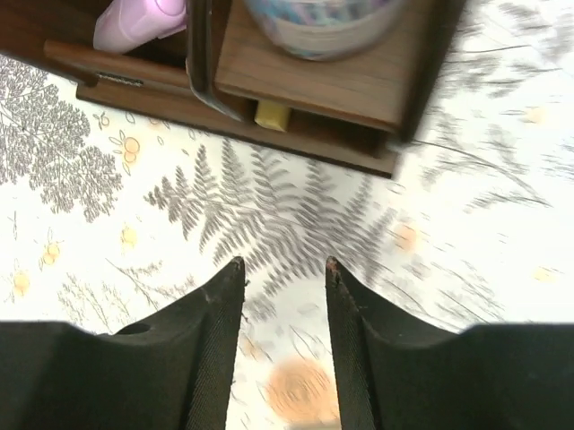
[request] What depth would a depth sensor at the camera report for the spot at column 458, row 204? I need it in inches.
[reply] 8 inches, roughly.
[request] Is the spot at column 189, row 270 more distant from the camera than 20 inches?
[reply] Nope.
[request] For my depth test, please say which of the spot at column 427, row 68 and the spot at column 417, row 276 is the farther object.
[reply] The spot at column 417, row 276 sits farther back.
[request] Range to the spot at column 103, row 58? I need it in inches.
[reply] Roughly 7 inches.
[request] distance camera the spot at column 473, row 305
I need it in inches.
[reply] Approximately 8 inches.
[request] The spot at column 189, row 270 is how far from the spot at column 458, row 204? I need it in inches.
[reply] Somewhere around 7 inches.
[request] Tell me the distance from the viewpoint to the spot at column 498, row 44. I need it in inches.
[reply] 8 inches, roughly.
